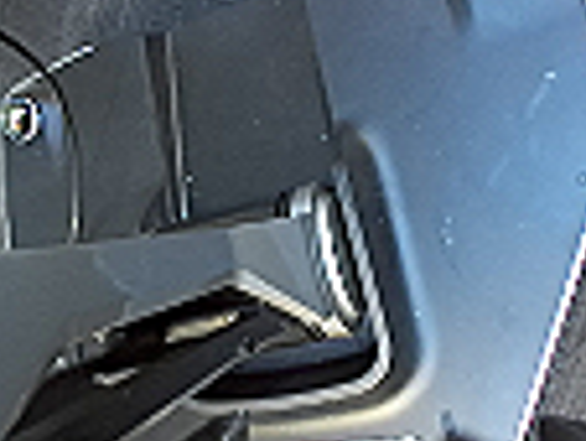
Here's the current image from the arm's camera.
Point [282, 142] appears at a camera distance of 46.7 cm.
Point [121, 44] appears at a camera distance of 52.9 cm.
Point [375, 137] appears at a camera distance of 40.7 cm.
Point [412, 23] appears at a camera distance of 40.3 cm.
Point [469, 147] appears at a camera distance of 37.8 cm.
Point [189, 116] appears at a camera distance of 51.5 cm.
